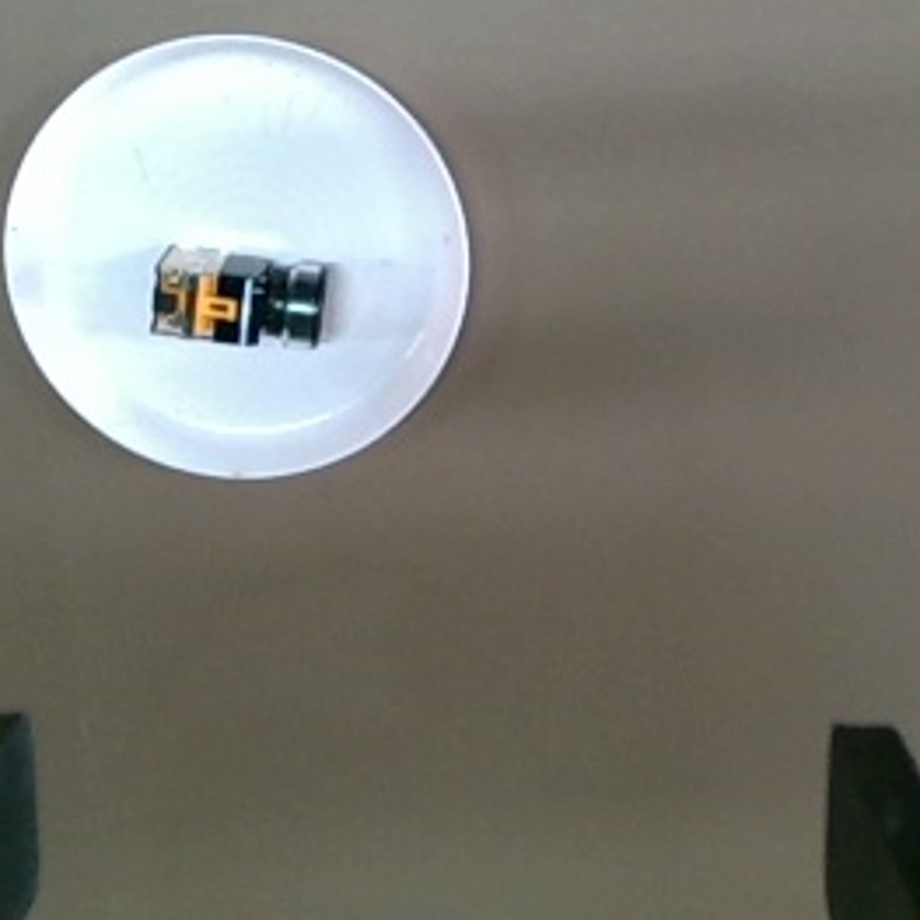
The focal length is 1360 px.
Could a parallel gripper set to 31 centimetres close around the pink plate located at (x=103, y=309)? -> Yes
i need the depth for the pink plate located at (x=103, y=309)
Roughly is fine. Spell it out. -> Fifty-six centimetres
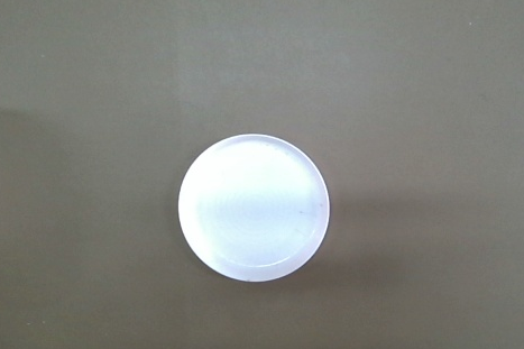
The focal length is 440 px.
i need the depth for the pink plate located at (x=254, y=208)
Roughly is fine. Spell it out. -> Fifty-five centimetres
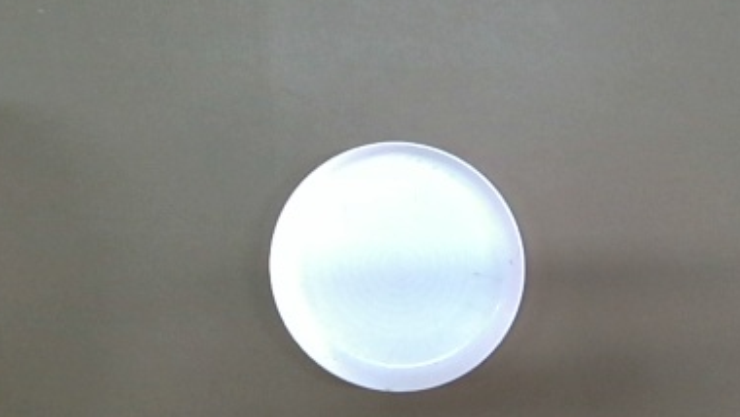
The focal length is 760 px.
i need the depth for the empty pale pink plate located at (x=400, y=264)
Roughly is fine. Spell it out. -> Fifty-six centimetres
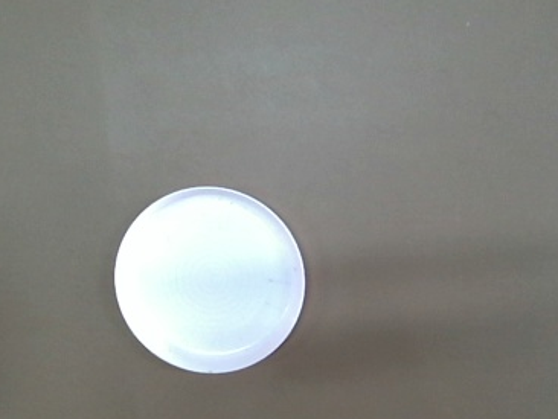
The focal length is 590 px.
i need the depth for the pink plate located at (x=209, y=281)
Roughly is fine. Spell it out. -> Fifty-nine centimetres
